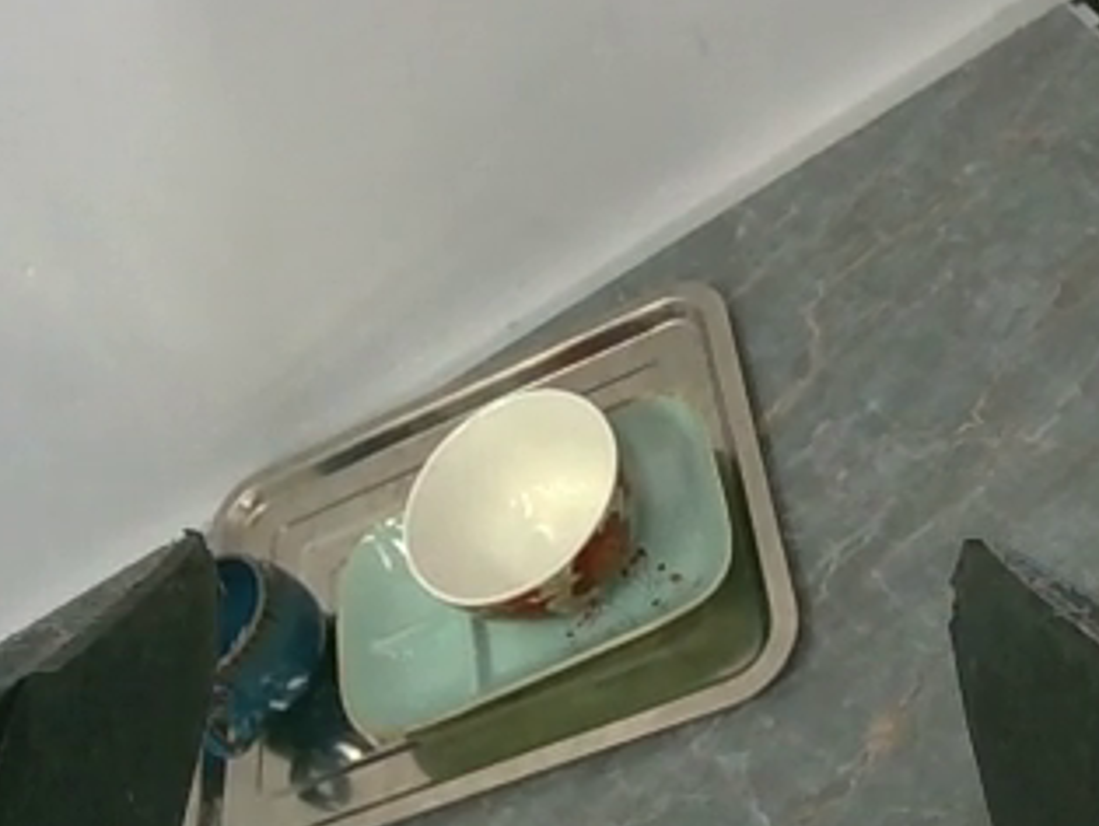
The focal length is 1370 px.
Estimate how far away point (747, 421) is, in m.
0.681
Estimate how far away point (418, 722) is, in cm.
66.6
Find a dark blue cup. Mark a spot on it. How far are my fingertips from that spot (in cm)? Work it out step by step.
Where the fingertips would meet: at (580, 575), depth ≈ 14.9 cm
Dark blue cup: at (267, 610), depth ≈ 70.1 cm
Ahead = object depth - fingertip depth = 70.1 - 14.9 = 55.2 cm
Right of the fingertips ≈ -16.8 cm
Down from the fingertips ≈ 9.5 cm
Straight-line distance = √(ahead² + right² + down²) = √(55.2² + (-16.8)² + 9.5²) = 58.5 cm
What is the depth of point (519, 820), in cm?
62.5
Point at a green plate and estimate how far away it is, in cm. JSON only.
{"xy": [421, 659], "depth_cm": 68.9}
